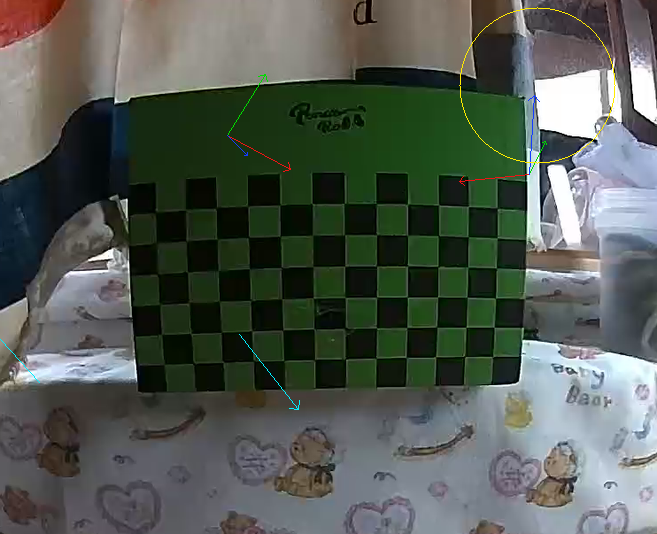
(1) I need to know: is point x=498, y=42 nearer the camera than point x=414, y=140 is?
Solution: no
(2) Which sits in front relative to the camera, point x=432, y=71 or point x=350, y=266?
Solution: point x=350, y=266
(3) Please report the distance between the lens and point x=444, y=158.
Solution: 23.0 cm
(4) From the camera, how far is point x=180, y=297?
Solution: 22.9 cm
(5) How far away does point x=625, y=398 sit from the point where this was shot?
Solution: 26.1 cm
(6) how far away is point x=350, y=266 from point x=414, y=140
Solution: 6.1 cm
